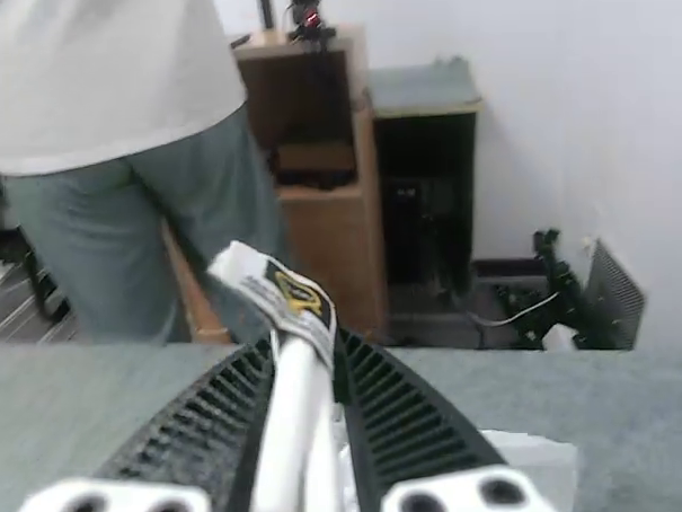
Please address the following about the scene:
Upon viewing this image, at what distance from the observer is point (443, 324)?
4.585 feet

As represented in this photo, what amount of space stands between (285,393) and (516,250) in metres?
1.543

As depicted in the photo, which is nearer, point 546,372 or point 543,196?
point 546,372

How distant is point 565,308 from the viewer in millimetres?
1234

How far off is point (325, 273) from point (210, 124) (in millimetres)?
553

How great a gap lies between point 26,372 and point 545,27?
4.286 ft

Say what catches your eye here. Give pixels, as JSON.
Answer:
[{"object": "pouch", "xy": [275, 288]}]

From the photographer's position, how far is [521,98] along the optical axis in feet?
4.472

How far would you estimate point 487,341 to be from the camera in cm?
132.0

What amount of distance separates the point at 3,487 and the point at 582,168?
1227mm

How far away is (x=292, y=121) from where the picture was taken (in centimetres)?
106.9

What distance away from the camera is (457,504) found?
0.074m

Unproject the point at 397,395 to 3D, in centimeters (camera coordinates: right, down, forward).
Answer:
(1.1, 2.8, 10.5)

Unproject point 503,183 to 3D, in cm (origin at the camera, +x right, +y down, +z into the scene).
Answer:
(47.1, -21.1, 148.0)

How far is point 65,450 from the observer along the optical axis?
1.462 feet

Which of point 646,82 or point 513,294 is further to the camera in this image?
point 513,294

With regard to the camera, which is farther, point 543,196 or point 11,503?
point 543,196

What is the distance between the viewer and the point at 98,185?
64.0 centimetres
